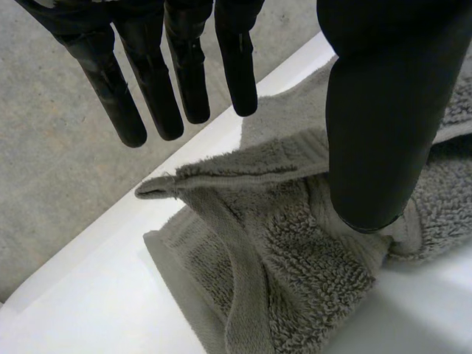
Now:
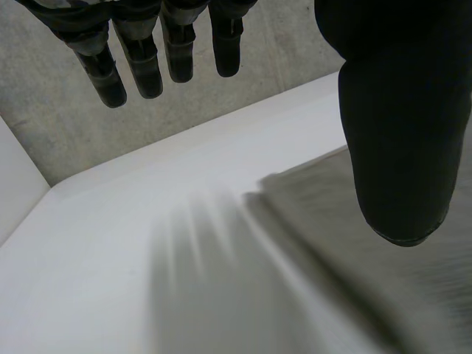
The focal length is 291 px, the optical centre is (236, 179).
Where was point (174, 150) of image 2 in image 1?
[135, 208]
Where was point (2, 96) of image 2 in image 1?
out of view
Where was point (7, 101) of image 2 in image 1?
out of view
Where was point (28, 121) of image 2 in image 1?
out of view
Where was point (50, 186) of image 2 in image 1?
[3, 302]
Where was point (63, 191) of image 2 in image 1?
[16, 305]
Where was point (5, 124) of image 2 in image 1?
out of view
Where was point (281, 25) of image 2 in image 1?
[205, 36]
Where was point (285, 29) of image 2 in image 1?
[212, 39]
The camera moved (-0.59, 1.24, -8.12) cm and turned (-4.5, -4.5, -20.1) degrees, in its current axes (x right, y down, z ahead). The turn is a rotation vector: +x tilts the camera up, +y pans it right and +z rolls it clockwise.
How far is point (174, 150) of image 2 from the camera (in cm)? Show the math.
Match in image 1: (135, 208)
Lens distortion: small
With the camera's turn undone = (135, 208) rotated by (4.5, 4.5, 20.1) degrees = (160, 153)
Shift in x = 160 - 174 = -14 px
Pixels from centre = 160 - 236 = -76 px
Depth = (focal length × move right - pixels from centre × move ahead) / shift = (291 × (-0.59) - (-76) × (-8.12)) / (-14) = (-171.69 - 617.12) / (-14) = -788.81 / (-14) = 56.3 cm
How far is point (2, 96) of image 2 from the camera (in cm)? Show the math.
Match in image 1: out of view, so can't triangulate
Depth ≈ 55.5 cm
